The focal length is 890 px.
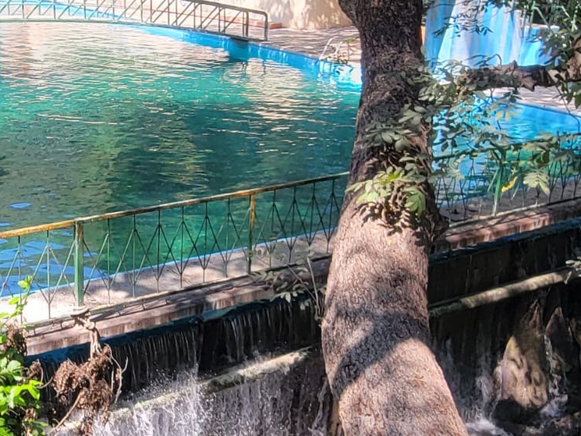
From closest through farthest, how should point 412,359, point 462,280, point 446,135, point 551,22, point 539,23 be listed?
point 412,359 < point 446,135 < point 462,280 < point 551,22 < point 539,23

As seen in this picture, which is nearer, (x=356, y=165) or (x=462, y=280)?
(x=356, y=165)

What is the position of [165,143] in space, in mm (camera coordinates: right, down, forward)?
(-2301, -1365, 16334)

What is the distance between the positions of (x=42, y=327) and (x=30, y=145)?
28.2 feet

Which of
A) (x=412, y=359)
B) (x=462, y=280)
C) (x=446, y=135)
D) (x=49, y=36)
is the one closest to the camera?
(x=412, y=359)

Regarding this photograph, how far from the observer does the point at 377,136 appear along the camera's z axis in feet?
24.1

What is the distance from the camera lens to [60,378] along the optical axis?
21.8 feet

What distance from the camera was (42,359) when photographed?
296 inches

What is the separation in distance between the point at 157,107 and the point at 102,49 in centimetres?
747

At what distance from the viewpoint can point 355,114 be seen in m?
19.5

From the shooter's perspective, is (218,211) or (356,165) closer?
(356,165)

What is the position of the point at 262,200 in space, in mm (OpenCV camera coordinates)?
(-444, -263, 13841)

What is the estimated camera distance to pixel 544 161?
7.05 meters

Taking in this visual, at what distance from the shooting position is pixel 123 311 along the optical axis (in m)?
8.06

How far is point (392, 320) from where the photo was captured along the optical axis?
7130 mm

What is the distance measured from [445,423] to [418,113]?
2377 mm

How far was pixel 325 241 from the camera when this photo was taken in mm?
10170

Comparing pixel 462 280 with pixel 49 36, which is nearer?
pixel 462 280

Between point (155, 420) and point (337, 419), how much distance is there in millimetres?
2132

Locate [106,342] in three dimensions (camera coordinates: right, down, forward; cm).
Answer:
(-166, 112, 791)

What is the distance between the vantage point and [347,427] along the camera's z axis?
6822 mm

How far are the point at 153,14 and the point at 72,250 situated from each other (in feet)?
70.6

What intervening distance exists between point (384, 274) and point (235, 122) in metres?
11.1
